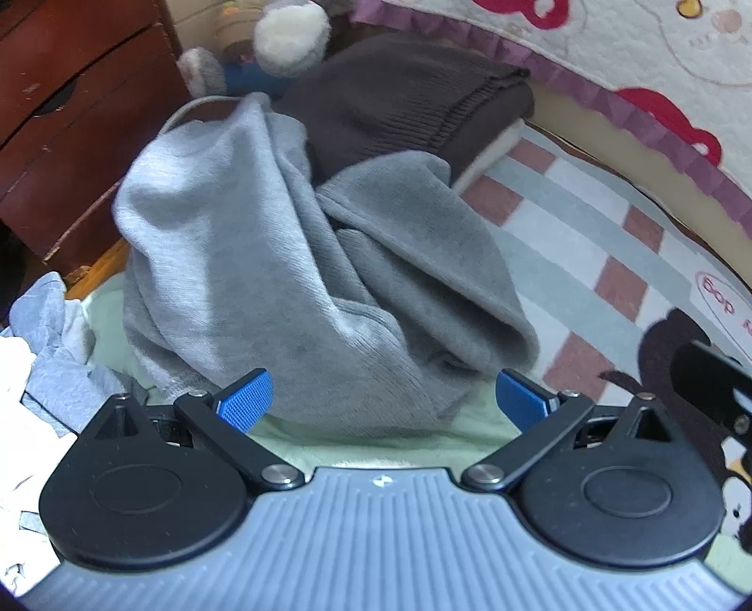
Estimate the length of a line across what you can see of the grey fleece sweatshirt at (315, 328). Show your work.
Actual span ≈ 20.7 cm
Opposite edges: (297, 421), (347, 168)
Span in the image = √((347 - 297)² + (421 - 168)²) = 258 px
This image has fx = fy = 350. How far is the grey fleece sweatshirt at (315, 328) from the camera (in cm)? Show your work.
Depth = focal length × actual span / span in the image = 350 × 20.7 / 258 = 28.1 cm
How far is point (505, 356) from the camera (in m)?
0.283
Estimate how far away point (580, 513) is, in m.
0.046
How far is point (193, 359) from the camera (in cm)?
26.1
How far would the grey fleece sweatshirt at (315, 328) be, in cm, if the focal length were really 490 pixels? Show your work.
Depth = focal length × actual span / span in the image = 490 × 20.7 / 258 = 39.3 cm
